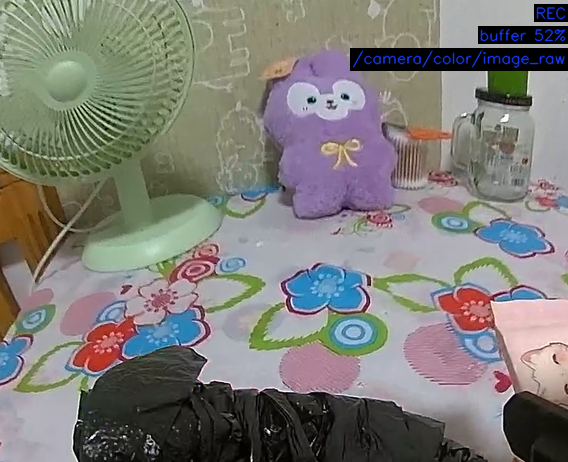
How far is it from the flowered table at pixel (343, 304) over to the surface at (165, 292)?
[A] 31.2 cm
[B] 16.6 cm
[B] 16.6 cm

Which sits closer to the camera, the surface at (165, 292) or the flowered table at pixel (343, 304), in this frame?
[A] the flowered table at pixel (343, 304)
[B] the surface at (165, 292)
[A] the flowered table at pixel (343, 304)

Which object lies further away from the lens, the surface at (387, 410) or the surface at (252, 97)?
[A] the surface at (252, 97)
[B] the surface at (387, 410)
[A] the surface at (252, 97)

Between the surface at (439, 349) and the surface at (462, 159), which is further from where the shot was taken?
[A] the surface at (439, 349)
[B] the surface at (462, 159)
[B] the surface at (462, 159)

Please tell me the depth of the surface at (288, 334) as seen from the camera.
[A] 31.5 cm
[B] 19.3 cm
[A] 31.5 cm

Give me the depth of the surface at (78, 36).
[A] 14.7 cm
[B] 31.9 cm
[B] 31.9 cm

